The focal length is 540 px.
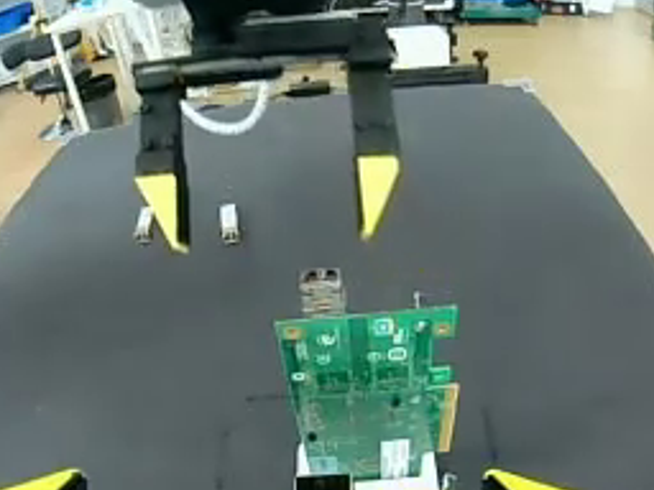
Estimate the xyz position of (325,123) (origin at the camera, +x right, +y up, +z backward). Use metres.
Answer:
(-0.001, 0.150, -0.653)

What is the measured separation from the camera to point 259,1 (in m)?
0.237

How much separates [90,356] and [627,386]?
392 mm

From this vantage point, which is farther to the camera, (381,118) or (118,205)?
(118,205)

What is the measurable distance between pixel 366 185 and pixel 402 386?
0.310ft

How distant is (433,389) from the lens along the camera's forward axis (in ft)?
0.696

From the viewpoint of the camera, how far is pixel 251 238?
1.584 ft

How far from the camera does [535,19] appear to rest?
11.349 ft

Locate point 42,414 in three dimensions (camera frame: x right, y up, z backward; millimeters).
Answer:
(-209, -122, -343)

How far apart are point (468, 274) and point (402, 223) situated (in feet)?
0.283

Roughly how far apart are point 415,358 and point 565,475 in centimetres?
15.4

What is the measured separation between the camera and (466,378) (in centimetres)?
33.5

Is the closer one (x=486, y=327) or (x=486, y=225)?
(x=486, y=327)

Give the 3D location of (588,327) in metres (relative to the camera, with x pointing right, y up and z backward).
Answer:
(0.189, -0.056, -0.354)

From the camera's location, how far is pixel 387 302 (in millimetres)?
400

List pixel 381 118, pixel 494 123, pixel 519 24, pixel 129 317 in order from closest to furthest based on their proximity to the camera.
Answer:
1. pixel 381 118
2. pixel 129 317
3. pixel 494 123
4. pixel 519 24

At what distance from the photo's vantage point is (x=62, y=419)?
339 millimetres

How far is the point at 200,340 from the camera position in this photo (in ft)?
1.275

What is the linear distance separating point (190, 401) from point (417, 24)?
2203 mm

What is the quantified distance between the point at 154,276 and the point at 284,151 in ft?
0.735

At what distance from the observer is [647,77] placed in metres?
2.598

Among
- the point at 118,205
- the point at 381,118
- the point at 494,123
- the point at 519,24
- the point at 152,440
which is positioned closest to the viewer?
the point at 381,118

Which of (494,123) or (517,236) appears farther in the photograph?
(494,123)
